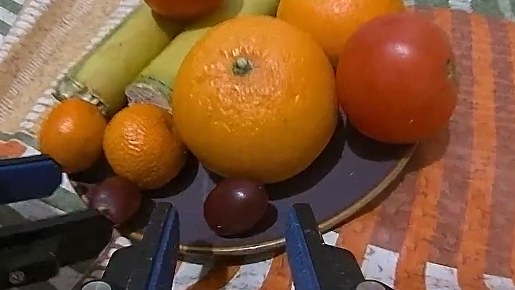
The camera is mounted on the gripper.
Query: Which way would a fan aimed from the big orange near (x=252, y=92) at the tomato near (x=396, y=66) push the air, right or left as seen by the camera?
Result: right
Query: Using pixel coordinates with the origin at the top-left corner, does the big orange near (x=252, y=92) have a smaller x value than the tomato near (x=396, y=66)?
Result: yes
